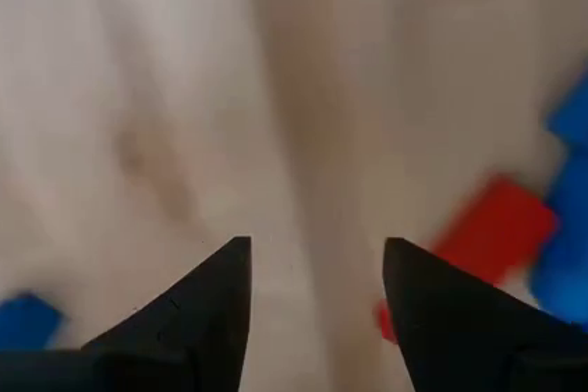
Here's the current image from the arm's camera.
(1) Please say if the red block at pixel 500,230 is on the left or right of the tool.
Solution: right
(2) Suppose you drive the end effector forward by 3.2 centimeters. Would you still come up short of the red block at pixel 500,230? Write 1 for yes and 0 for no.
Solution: 1
